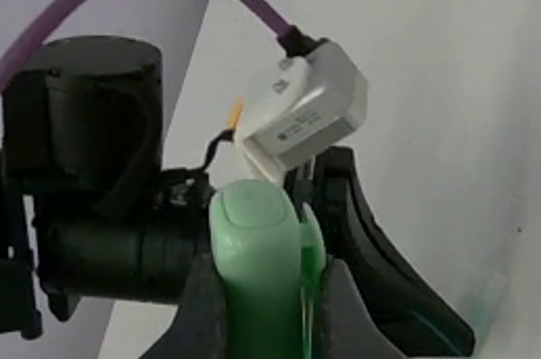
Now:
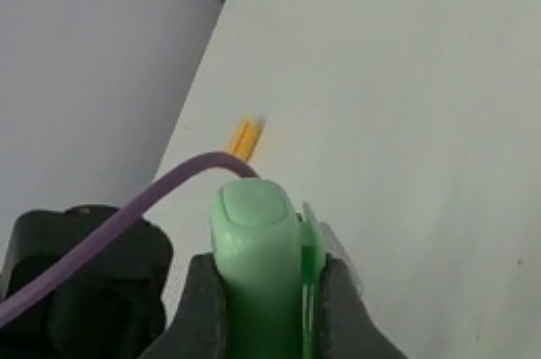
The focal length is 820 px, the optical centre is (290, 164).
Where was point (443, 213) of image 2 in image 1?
[440, 185]
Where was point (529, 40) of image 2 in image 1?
out of view
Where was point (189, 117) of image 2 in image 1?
[187, 103]
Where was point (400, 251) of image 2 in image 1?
[398, 226]
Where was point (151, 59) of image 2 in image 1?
hidden
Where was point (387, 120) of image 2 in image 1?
[379, 91]
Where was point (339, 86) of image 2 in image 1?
hidden
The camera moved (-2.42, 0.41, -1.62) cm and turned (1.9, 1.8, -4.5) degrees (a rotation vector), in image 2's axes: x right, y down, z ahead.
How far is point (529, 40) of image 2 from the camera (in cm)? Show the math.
Same point in image 1: out of view, so can't triangulate
Depth: about 54.5 cm
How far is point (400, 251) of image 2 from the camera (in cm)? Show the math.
Same point in image 1: (398, 226)
Lens distortion: small
Corrected for the turn = (398, 226) rotated by (-1.9, -1.8, 4.5) degrees = (366, 260)
Disparity in x = 366 - 400 = -34 px
Pixels from centre = 366 - 290 = 76 px
Depth = (focal length * move right - pixels from centre * move ahead) / disparity = (820 * (-2.42) - 76 * (-1.62)) / (-34) = (-1984.4 - (-123.12)) / (-34) = -1861.28 / (-34) = 54.7 cm
